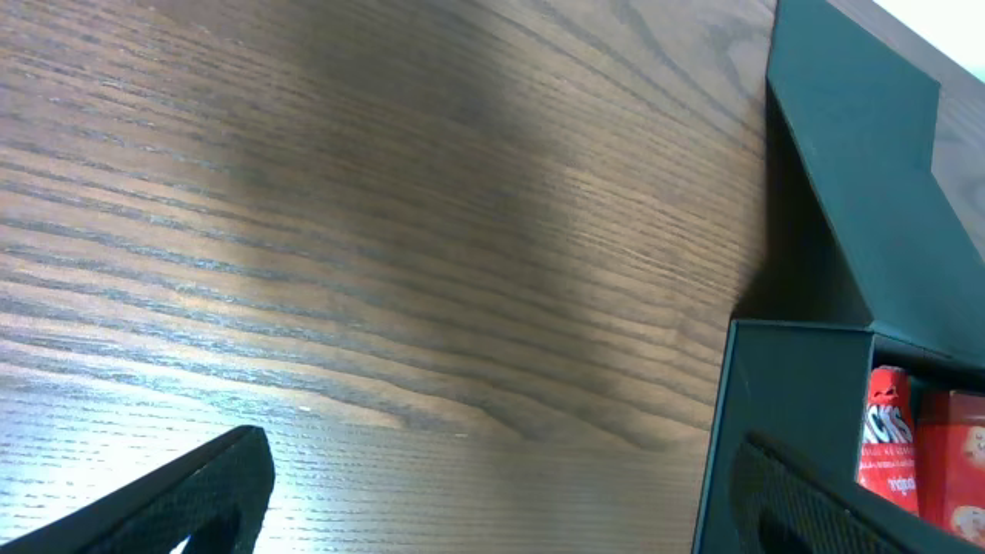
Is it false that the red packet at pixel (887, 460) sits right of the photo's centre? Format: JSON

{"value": "no"}

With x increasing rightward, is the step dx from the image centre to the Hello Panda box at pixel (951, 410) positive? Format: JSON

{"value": "yes"}

